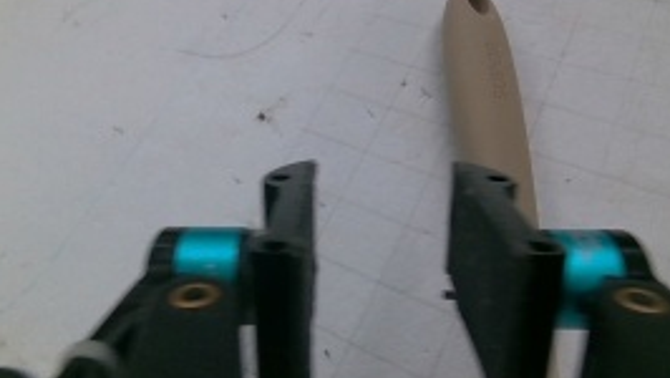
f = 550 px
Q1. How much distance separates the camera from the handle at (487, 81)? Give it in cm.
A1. about 17.7 cm

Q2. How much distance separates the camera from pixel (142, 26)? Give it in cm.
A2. about 23.5 cm

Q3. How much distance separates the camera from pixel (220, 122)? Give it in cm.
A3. about 20.2 cm

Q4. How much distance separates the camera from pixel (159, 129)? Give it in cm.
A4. about 20.5 cm

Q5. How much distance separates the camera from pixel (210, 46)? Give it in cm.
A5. about 22.2 cm

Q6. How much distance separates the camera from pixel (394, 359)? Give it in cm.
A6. about 15.1 cm

